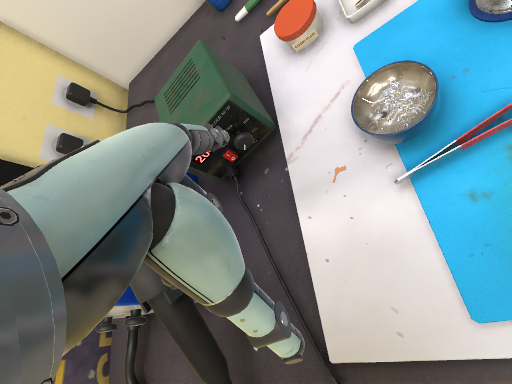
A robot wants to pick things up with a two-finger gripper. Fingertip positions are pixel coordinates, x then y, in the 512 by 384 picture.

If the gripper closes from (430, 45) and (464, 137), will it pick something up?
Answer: No

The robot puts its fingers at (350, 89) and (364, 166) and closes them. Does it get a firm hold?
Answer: No

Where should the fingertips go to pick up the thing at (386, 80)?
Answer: [[351, 137], [453, 75]]

